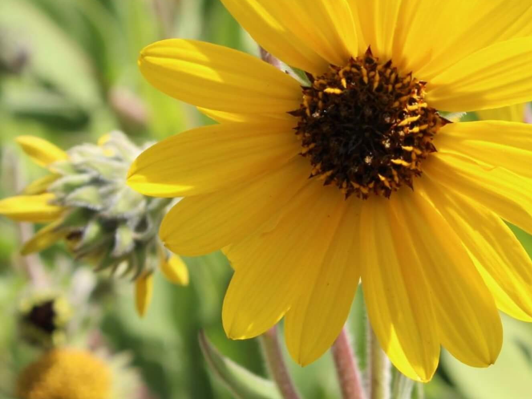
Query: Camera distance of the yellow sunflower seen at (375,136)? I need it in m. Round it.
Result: 0.22 m
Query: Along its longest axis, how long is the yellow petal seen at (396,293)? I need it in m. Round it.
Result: 0.03 m
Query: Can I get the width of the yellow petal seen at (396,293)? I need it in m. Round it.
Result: 0.01 m
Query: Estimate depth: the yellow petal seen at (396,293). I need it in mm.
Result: 206 mm
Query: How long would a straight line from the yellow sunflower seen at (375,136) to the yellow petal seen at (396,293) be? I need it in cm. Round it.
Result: 3 cm
